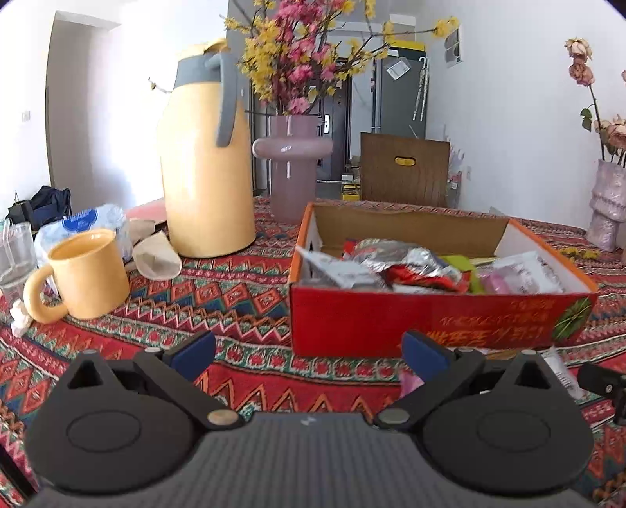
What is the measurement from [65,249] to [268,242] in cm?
30.3

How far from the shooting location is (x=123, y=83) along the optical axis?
7.387 feet

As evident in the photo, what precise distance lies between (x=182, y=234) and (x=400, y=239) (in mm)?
314

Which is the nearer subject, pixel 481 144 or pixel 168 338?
pixel 168 338

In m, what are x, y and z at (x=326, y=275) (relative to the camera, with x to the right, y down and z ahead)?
(0.013, 0.011, 0.216)

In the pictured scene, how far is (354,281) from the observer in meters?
0.220

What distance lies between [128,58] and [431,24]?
126.37 inches

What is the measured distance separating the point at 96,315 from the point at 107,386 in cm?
27.3

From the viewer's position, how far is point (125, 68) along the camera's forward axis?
2180 mm

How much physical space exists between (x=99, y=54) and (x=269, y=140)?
3.603 metres

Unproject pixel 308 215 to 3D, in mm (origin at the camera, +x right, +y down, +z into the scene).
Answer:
(-1, -54, 347)

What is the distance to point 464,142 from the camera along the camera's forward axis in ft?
5.870

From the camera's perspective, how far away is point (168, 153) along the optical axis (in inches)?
13.50

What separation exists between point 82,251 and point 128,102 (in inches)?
123.45

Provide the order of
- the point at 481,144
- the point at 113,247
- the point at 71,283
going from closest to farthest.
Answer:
1. the point at 71,283
2. the point at 113,247
3. the point at 481,144

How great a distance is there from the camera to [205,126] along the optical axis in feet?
1.072

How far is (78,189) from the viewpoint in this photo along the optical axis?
2.819 m

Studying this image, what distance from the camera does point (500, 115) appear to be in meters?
1.243

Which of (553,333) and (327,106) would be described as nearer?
(553,333)

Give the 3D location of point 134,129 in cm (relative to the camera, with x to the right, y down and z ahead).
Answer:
(-186.4, -139.5, 247.5)

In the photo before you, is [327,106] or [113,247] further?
[327,106]

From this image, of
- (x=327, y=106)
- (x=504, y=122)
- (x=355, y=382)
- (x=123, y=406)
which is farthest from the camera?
(x=327, y=106)

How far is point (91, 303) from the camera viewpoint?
9.97 inches
